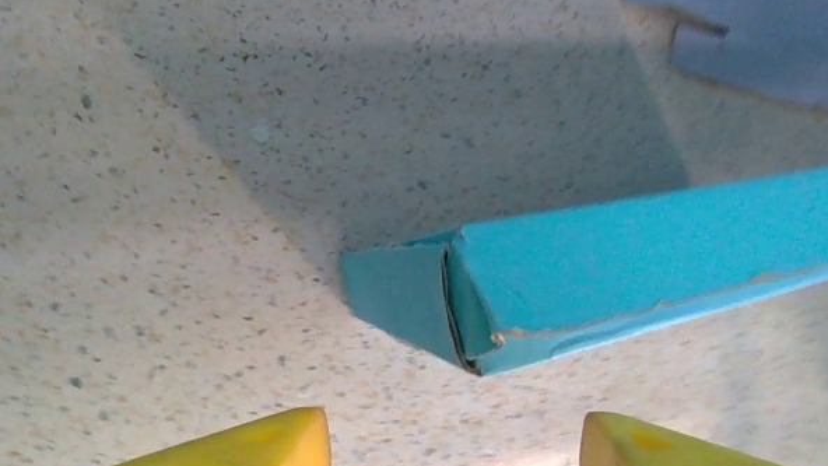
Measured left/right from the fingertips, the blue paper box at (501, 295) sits 0.009 m to the right.
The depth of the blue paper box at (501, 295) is 0.104 m.
